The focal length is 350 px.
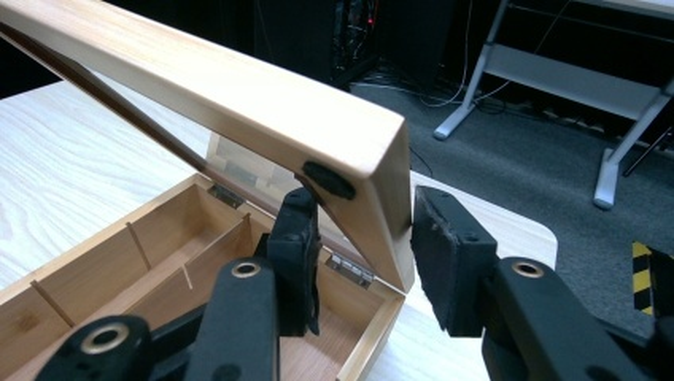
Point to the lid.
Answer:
(207, 88)

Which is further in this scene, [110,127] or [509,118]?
[509,118]

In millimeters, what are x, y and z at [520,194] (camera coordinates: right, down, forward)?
(789, 19, 1475)

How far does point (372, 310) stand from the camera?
271 mm

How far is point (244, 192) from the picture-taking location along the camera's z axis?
0.31 metres

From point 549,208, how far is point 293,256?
1.62m

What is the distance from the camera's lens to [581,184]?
1.57 meters

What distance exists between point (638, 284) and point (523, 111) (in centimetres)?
118.9

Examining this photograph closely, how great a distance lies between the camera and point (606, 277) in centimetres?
118.7

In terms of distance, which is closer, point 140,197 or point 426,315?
point 426,315

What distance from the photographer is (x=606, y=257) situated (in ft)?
4.11

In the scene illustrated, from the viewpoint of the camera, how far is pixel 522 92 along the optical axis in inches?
80.43

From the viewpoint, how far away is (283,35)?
5.256 ft

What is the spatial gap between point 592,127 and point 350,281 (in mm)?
2290

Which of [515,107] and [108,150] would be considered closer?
[108,150]

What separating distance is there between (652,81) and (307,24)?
60.94 inches

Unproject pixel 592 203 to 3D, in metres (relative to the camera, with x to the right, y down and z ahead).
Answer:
(1.098, 0.060, 1.472)

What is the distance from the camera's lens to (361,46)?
2.02 metres
